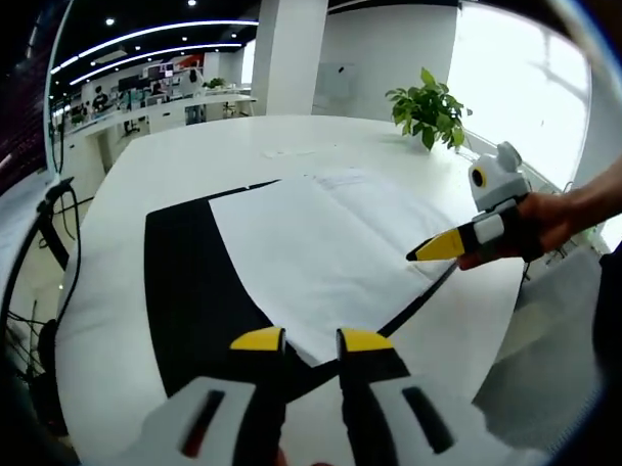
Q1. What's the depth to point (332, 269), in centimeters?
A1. 23.8 centimeters

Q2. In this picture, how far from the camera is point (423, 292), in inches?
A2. 8.6 inches

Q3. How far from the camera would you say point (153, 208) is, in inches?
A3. 11.5 inches

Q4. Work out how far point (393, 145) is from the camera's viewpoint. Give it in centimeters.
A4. 78.4 centimeters

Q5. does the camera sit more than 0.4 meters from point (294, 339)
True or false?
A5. false

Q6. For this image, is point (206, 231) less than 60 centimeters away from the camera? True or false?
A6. true

